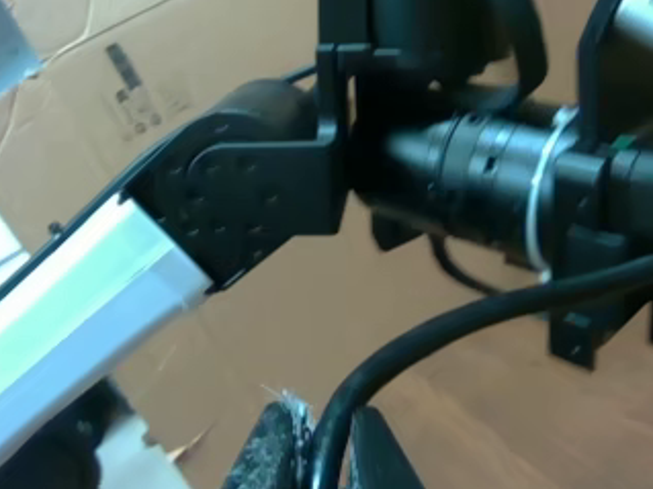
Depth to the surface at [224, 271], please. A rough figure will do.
26 centimetres
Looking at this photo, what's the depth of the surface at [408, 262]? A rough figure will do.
108 centimetres
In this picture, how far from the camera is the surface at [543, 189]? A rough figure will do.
20 centimetres
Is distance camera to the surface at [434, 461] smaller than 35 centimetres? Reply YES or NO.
NO
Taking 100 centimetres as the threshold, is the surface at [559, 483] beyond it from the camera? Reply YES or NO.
NO
